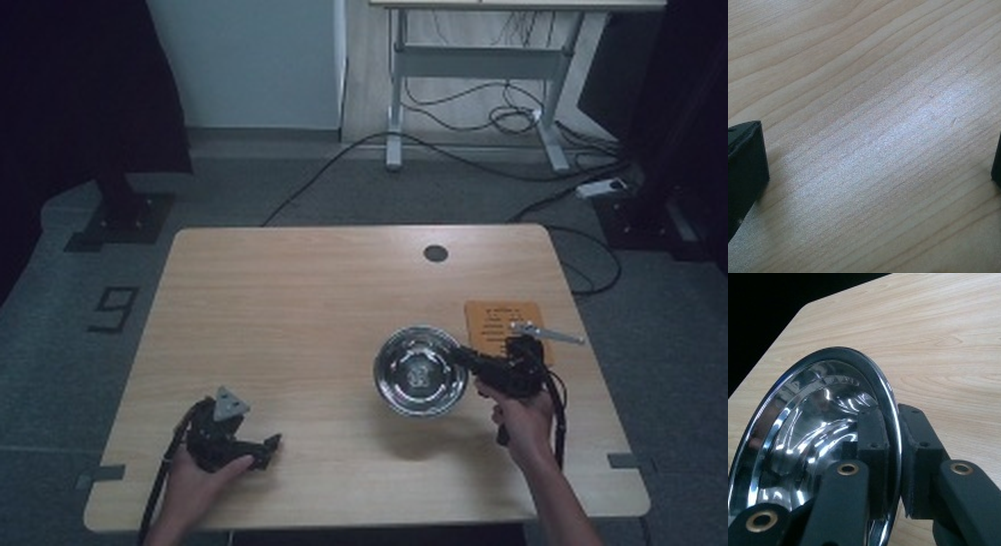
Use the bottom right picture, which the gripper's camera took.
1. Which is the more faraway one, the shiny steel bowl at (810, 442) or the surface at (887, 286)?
surface at (887, 286)
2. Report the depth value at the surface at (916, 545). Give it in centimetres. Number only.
17.9
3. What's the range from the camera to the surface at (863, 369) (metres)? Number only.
0.132
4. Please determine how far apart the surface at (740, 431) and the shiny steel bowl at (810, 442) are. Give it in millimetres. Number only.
309
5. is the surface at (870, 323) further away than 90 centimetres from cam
No
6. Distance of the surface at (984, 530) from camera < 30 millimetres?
No
